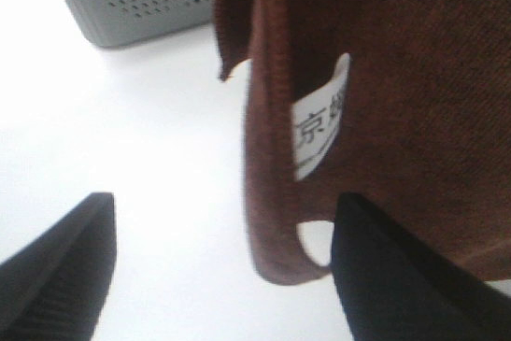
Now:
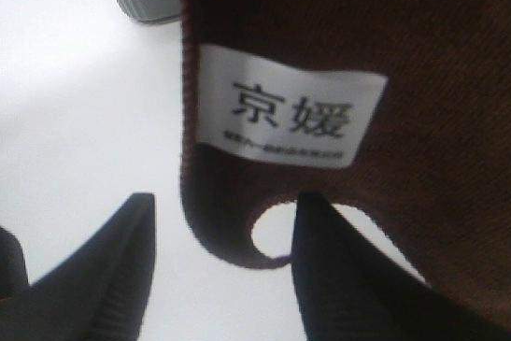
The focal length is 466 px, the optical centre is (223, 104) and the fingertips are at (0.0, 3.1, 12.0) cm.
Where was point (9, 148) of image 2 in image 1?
out of view
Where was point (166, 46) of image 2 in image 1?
[129, 68]
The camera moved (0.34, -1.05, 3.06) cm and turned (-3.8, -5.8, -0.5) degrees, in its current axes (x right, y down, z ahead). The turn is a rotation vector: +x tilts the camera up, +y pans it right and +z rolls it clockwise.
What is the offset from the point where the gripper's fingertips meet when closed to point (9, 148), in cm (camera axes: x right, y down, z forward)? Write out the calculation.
Match in image 1: out of view, so can't triangulate
Depth ≈ 33.9 cm
Right of the camera ≈ -15.4 cm
Down from the camera ≈ 3.1 cm
From the fingertips = (right, down, depth) - fingertips = (-15.4, 3.1, 33.9) - (0.0, 3.1, 12.0) = (-15.4, 0.0, 21.9) cm
Between the fingers? no
